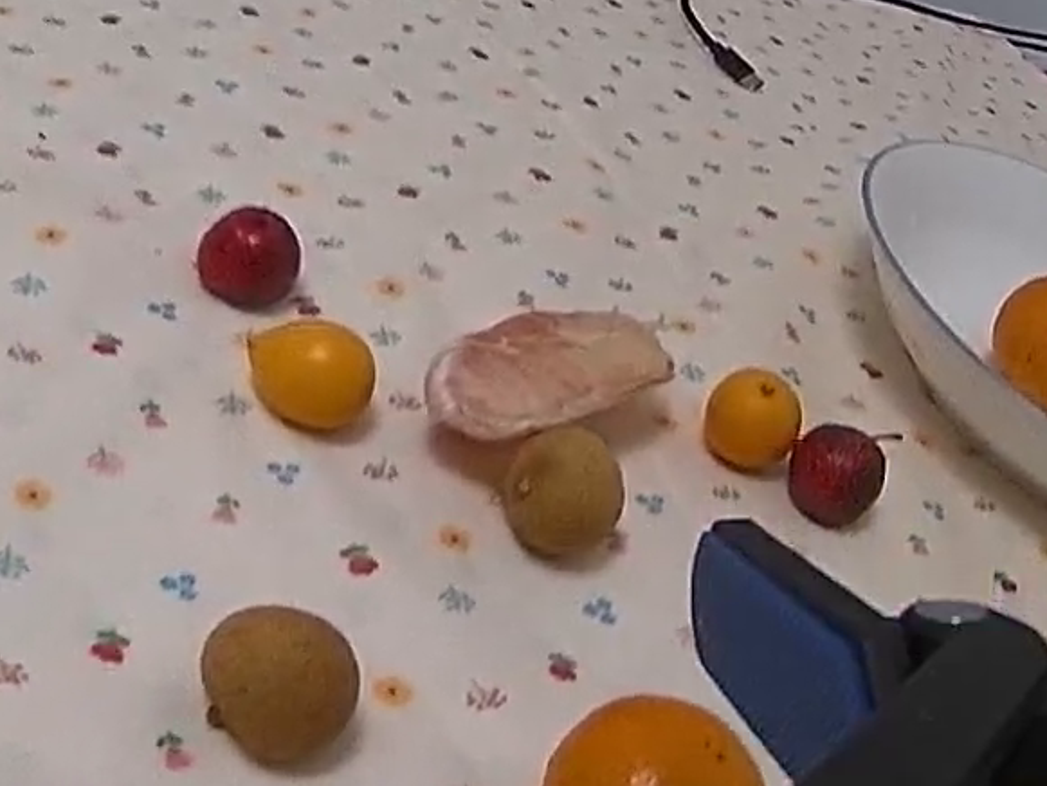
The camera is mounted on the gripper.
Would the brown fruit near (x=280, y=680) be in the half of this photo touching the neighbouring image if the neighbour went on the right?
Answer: No
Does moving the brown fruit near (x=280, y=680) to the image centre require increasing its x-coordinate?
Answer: Yes
